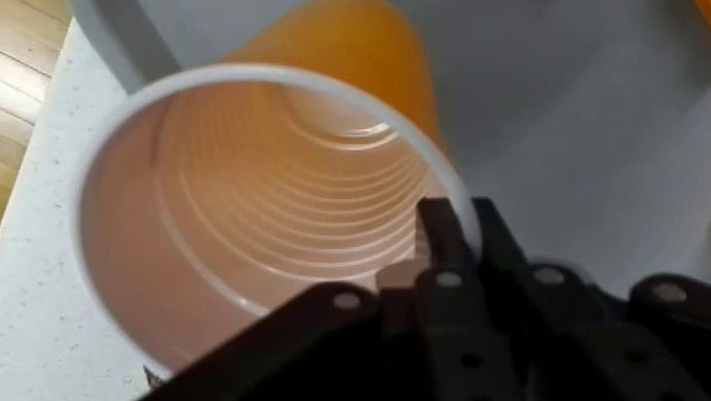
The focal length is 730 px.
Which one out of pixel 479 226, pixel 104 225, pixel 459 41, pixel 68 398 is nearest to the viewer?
pixel 479 226

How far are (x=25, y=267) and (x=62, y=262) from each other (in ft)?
0.073

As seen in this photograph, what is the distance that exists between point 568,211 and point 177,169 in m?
0.193

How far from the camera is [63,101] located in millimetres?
319

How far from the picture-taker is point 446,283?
12.4 centimetres

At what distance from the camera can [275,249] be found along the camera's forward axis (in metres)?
0.213

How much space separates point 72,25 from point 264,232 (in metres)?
0.149

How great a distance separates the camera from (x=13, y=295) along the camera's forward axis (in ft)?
1.289

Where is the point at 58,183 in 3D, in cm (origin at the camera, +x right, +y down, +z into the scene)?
(-14.4, -0.8, 34.6)

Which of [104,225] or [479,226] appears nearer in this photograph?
[479,226]

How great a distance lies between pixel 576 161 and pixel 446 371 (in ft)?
0.767

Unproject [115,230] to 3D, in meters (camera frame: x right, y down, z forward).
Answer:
(-0.058, 0.007, 0.174)

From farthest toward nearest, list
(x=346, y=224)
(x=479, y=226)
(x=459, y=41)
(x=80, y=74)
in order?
(x=80, y=74) > (x=459, y=41) > (x=346, y=224) > (x=479, y=226)

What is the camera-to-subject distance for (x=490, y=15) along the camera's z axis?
278 mm

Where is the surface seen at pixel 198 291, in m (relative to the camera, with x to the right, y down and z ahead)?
(-0.043, 0.024, 0.196)

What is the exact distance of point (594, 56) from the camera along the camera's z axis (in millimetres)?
284

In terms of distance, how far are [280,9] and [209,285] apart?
0.425ft

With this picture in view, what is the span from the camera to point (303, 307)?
0.383ft

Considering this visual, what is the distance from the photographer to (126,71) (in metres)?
0.286

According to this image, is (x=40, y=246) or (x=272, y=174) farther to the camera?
(x=40, y=246)

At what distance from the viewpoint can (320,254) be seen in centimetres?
21.5

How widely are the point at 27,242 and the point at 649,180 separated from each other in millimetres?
300
